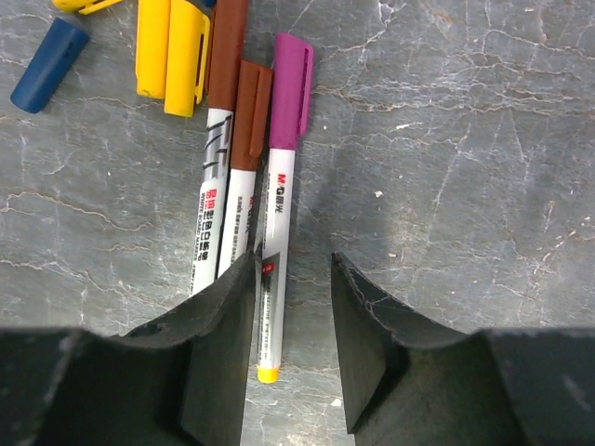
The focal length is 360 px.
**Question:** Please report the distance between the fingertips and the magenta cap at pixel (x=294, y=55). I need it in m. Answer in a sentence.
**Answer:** Distance from the claw tips to the magenta cap at pixel (x=294, y=55) is estimated at 0.080 m.

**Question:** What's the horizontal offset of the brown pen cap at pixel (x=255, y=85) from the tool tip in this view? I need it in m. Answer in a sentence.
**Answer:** Relative to the jaws, the side-to-side position of the brown pen cap at pixel (x=255, y=85) is 0.014 m to the left.

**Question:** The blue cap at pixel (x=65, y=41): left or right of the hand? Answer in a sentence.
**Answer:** To grasp the blue cap at pixel (x=65, y=41), the jaws have to slide left.

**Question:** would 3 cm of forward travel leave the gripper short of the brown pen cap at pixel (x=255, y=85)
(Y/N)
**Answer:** Y

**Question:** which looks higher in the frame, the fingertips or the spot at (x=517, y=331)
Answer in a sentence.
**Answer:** The fingertips are higher in the frame.

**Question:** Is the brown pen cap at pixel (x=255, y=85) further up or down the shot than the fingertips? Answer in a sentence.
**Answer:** In the shot, the brown pen cap at pixel (x=255, y=85) appears further up.

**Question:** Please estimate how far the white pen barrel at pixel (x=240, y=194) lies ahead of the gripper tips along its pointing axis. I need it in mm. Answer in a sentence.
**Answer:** The approach-axis offset between the TCP and the white pen barrel at pixel (x=240, y=194) is 18 mm.

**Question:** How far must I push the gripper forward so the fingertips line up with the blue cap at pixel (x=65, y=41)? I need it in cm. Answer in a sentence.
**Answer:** Along the gripper's pointing direction, the blue cap at pixel (x=65, y=41) lies ahead of the fingertips by 6.5 cm.

